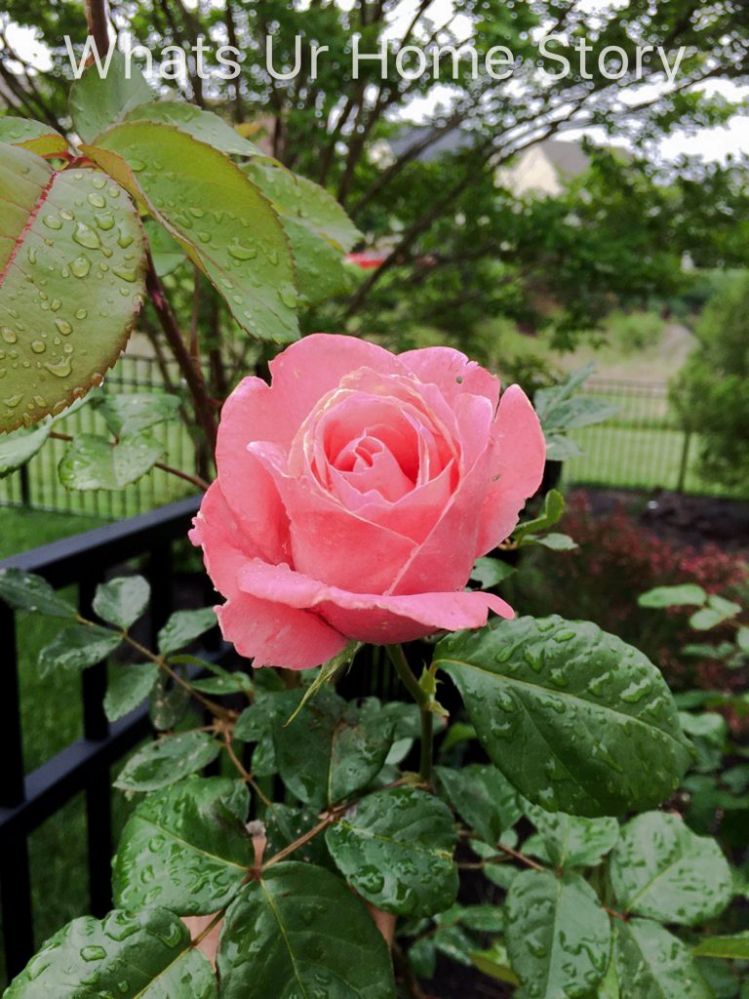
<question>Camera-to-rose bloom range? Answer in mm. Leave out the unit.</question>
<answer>245</answer>
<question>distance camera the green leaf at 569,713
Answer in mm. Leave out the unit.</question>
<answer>284</answer>
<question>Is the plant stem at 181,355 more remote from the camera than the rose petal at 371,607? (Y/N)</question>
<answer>Y</answer>
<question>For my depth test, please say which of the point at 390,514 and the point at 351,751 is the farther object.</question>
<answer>point at 351,751</answer>
